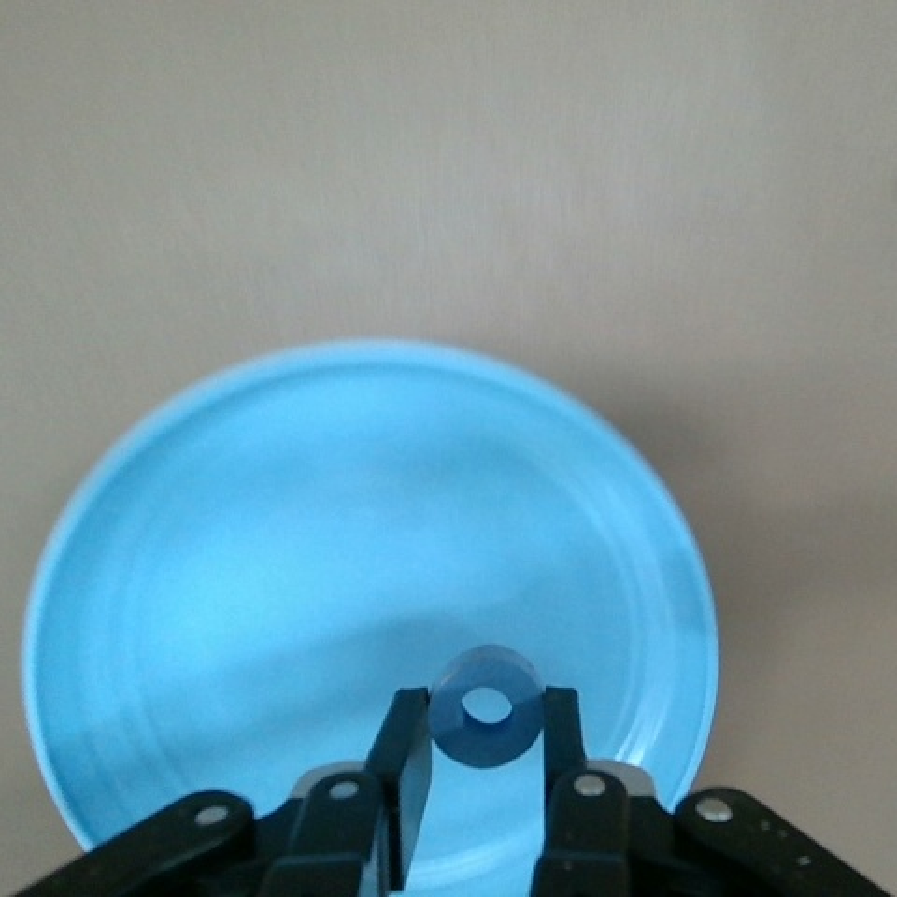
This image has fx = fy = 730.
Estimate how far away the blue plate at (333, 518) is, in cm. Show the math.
Actual size ≈ 18.7 cm
Opposite edges: (31, 608), (700, 559)
Size in pixels = √((700 − 31)² + (608 − 559)²) = 671 px
Depth = focal length × actual size / size in pixels = 730 × 18.7 / 671 = 20.3 cm
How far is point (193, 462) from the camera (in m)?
0.207
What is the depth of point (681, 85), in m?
0.214
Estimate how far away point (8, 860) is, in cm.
23.3
